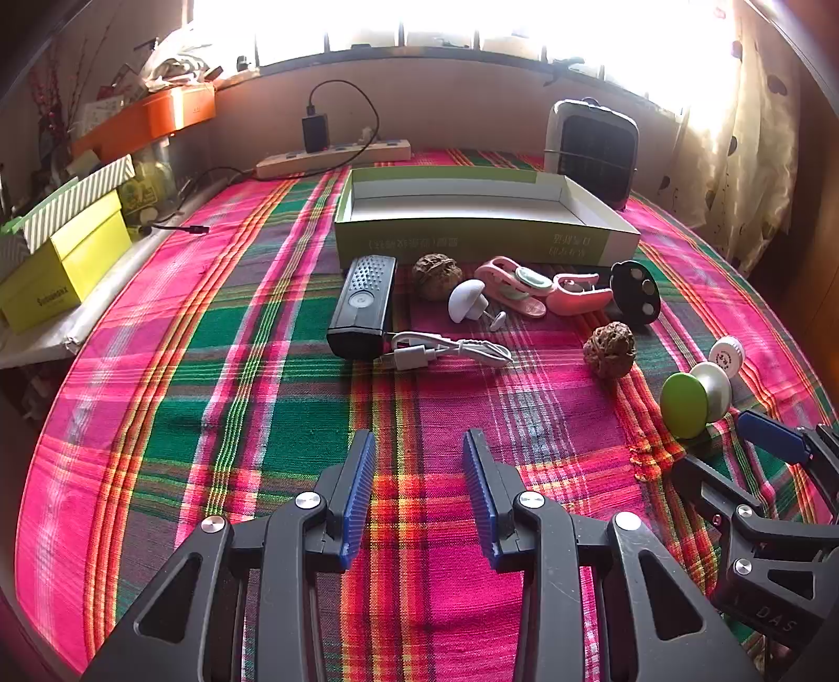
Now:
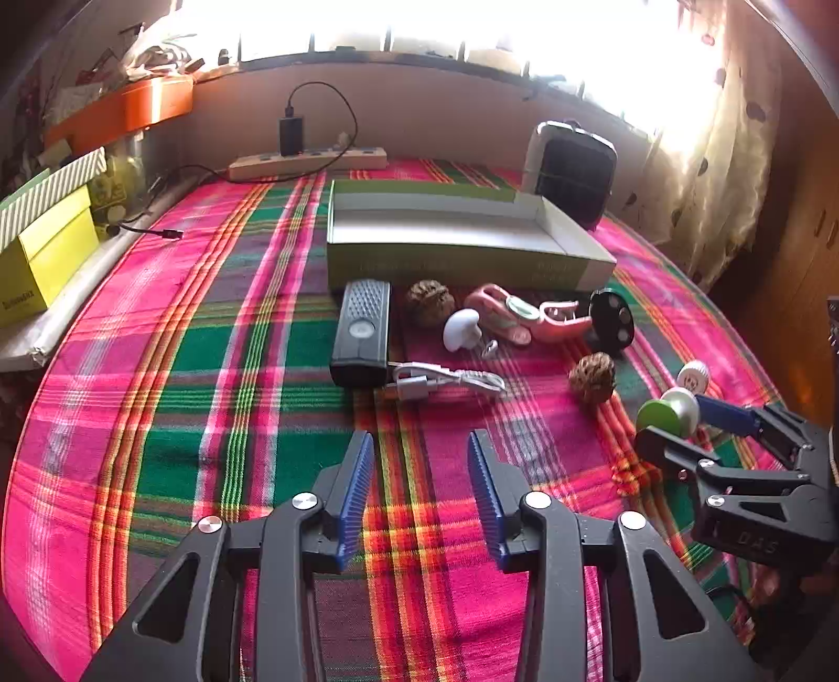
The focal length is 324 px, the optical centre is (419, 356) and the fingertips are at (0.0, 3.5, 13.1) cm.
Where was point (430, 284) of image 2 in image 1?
[436, 256]
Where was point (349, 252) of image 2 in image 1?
[356, 229]
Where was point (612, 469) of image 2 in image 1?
[630, 450]
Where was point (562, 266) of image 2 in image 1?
[582, 238]
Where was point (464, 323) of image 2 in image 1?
[468, 292]
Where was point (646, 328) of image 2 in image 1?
[675, 304]
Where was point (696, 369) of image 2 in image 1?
[729, 344]
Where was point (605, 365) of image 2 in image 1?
[621, 333]
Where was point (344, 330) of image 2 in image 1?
[345, 301]
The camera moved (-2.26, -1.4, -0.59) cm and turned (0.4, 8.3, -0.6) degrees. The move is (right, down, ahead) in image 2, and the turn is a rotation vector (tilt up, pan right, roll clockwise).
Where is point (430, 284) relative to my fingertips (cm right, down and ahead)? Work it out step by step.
In image 1: (436, 256)
Lens distortion: small
Without the rotation = (436, 256) rotated by (-0.4, -8.3, 0.6) degrees = (390, 258)
Disparity in x = 390 - 430 = -40 px
Pixels from centre = 390 - 419 = -29 px
Depth = (focal length · move right - pixels from centre · move ahead) / disparity = (324 · (-2.26) - (-29) · (-0.59)) / (-40) = (-732.24 - 17.11) / (-40) = -749.35 / (-40) = 18.7 cm
Right of the camera = (x - centre x) · depth / focal length = (430 - 419) · 18.7 / 324 = 0.6 cm
Down from the camera = (y - centre y) · depth / focal length = (284 - 356) · 18.7 / 324 = -4.2 cm
Offset = (right, down, depth) - fingertips = (0.6, -4.2, 18.7) - (0.0, 3.5, 13.1) = (0.6, -7.7, 5.6) cm
Between the fingers? no
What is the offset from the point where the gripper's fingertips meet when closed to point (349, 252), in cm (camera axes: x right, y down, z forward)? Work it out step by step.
In image 1: (356, 229)
Lens distortion: small
Without the rotation = (356, 229) rotated by (-0.4, -8.3, 0.6) degrees = (307, 226)
Disparity in x = 307 - 349 = -42 px
Pixels from centre = 307 - 419 = -112 px
Depth = (focal length · move right - pixels from centre · move ahead) / disparity = (324 · (-2.26) - (-112) · (-0.59)) / (-42) = (-732.24 - 66.08) / (-42) = -798.32 / (-42) = 19.0 cm
Right of the camera ≈ -4.3 cm
Down from the camera ≈ -6.5 cm
Offset = (right, down, depth) - fingertips = (-4.3, -6.5, 19.0) - (0.0, 3.5, 13.1) = (-4.3, -10.0, 5.9) cm
Between the fingers? no
